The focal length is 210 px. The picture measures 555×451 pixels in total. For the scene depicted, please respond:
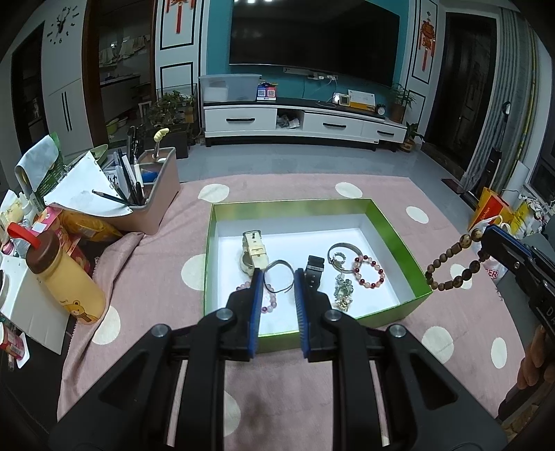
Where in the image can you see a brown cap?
(45, 253)

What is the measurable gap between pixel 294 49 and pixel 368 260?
194.3 centimetres

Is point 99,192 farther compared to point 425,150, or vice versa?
point 425,150

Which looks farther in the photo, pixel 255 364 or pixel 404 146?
pixel 404 146

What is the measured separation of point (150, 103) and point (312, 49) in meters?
2.659

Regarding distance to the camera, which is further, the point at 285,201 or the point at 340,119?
the point at 340,119

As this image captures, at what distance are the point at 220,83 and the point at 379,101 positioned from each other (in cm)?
167.4

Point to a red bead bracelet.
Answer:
(369, 272)

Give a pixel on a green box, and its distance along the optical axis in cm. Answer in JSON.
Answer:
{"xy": [399, 239], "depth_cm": 28.5}

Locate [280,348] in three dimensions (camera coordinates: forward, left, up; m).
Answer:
(0.217, -0.003, -0.151)

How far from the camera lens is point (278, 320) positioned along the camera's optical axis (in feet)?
0.837

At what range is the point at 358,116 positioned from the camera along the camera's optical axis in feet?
5.634

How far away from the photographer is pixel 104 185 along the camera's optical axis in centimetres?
29.9

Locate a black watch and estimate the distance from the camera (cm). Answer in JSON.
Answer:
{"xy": [314, 267], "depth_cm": 24.9}

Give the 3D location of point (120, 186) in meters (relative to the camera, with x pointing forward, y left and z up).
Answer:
(0.312, 0.291, 0.062)

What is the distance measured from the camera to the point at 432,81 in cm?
170.8

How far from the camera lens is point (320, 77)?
168.5 centimetres

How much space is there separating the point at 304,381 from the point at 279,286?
140mm

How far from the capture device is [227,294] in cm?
27.8

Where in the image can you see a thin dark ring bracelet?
(278, 276)

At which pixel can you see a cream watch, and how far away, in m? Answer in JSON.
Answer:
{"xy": [253, 252], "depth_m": 0.271}

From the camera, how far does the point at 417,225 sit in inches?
16.90

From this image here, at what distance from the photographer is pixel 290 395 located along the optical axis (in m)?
0.181
